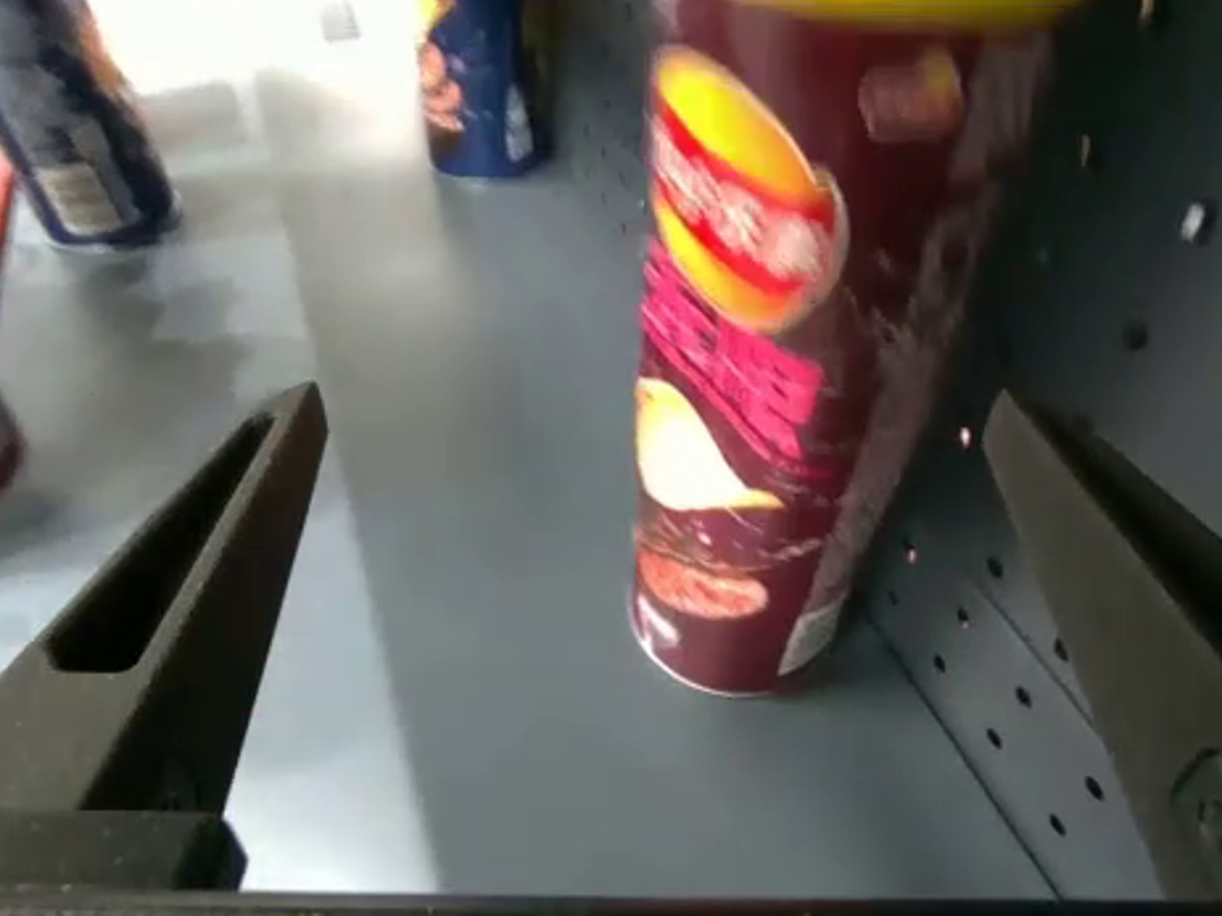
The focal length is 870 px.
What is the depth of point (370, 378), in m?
0.366
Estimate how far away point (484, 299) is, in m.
0.398
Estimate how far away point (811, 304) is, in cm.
15.4
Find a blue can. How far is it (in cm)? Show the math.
Position in the image: (489, 17)
Endpoints: (420, 71), (547, 71)
Span in the image = 547 - 420 = 127 px
True span ≈ 6.1 cm
Distance from the camera = focal length * true span / span in the image = 870 * 6.1 / 127 = 41.8 cm
